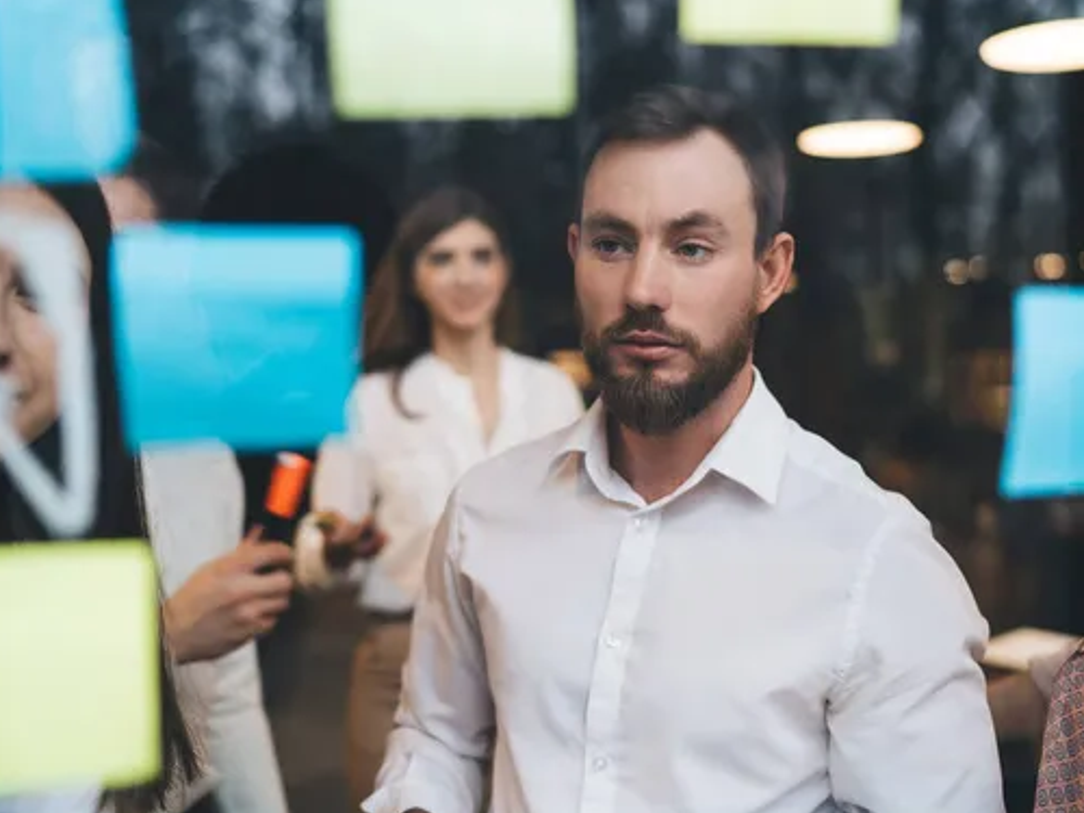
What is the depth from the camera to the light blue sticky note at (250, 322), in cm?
80.9
